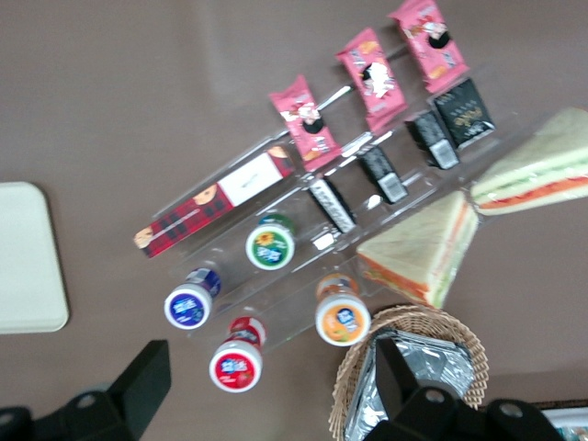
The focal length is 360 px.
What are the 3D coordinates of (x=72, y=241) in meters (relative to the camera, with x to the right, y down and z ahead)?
(-0.387, 0.035, 0.602)

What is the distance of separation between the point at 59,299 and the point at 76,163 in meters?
0.245

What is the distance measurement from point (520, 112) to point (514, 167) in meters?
0.232

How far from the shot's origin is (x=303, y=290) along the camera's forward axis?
574 millimetres

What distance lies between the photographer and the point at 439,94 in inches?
16.83

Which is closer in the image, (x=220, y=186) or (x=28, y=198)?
(x=220, y=186)

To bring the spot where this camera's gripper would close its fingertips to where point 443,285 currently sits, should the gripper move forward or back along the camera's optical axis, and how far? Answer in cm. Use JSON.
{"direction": "forward", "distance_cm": 19.3}

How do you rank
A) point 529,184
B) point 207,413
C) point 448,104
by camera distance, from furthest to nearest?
point 207,413 > point 448,104 > point 529,184

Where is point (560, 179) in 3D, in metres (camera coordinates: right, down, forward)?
(0.261, -0.041, 0.348)

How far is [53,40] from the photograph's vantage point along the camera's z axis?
537mm

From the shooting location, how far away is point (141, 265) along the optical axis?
1.992 feet

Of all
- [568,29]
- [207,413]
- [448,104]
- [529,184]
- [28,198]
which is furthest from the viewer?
[207,413]

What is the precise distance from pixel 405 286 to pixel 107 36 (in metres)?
0.558

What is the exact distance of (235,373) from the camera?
0.383 metres

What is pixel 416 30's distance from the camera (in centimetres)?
45.9

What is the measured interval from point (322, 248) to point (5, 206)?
0.538 meters

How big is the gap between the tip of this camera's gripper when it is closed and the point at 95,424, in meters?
0.081

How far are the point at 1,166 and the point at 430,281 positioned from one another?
0.678m

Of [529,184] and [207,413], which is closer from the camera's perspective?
[529,184]

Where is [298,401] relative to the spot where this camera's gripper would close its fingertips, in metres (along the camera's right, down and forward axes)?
(0.010, 0.281, 0.498)

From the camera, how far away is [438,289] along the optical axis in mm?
341

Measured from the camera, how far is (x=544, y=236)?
1.896ft

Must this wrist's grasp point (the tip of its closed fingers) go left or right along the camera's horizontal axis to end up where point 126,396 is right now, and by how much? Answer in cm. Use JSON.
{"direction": "left", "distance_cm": 4.2}

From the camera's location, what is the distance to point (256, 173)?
456mm

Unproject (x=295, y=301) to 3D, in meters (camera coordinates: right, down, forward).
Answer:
(-0.004, 0.132, 0.577)

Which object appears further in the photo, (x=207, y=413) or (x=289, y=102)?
(x=207, y=413)

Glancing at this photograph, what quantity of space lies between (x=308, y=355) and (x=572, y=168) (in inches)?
19.00
